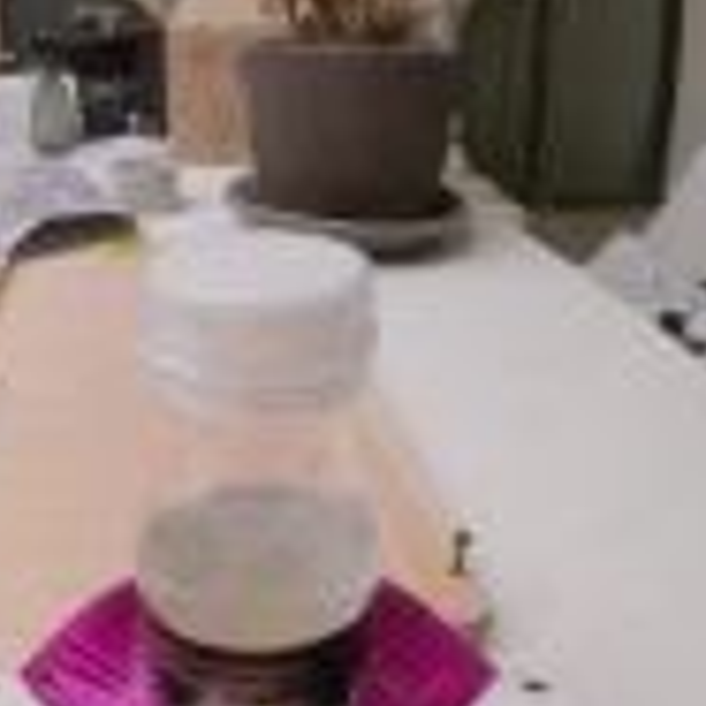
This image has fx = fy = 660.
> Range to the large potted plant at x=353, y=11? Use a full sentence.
The distance between the lens and the large potted plant at x=353, y=11 is 59.3 centimetres.
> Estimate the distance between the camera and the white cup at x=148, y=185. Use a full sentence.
In camera coordinates, the white cup at x=148, y=185 has a depth of 71.0 centimetres.
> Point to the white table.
x=664, y=428
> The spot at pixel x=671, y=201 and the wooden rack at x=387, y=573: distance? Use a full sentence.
This photo doesn't show any wooden rack.
